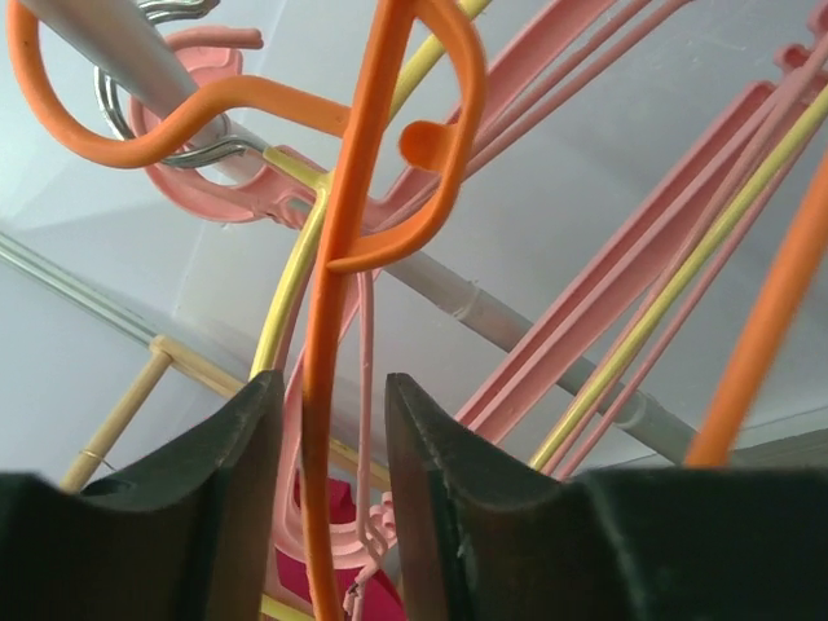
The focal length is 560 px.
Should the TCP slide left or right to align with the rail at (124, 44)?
That's left.
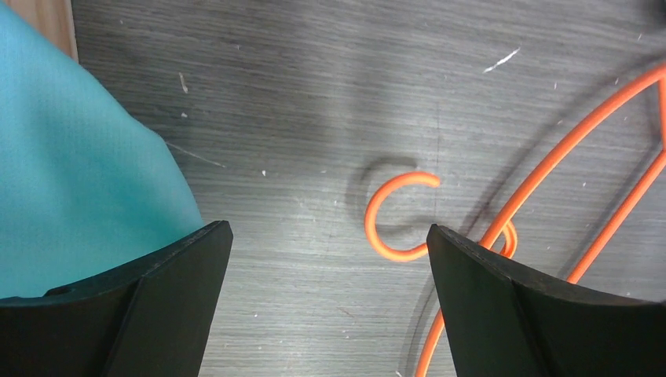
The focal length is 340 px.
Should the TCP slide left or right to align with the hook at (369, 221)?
That's right.
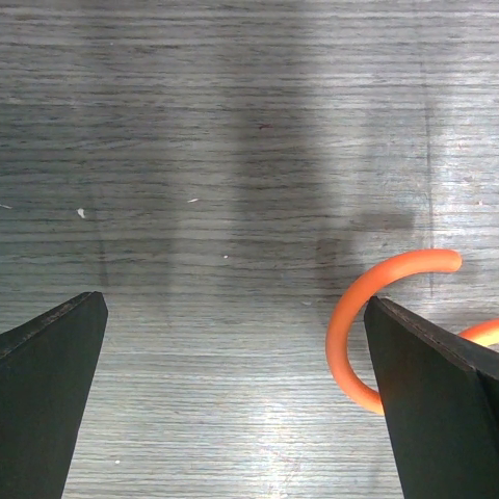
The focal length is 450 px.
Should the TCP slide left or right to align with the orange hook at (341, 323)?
That's right.
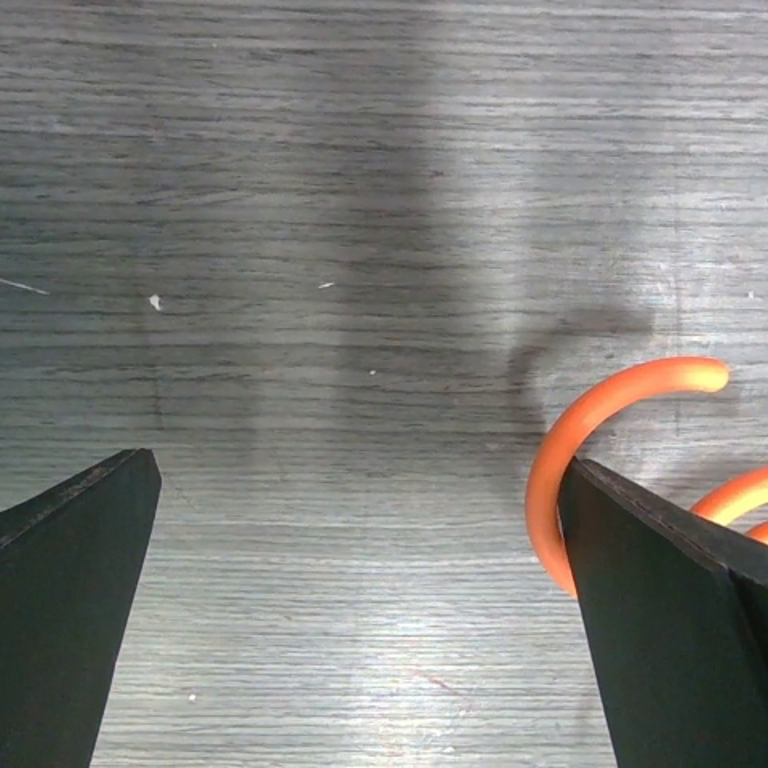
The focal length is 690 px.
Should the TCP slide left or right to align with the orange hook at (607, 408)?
That's right.
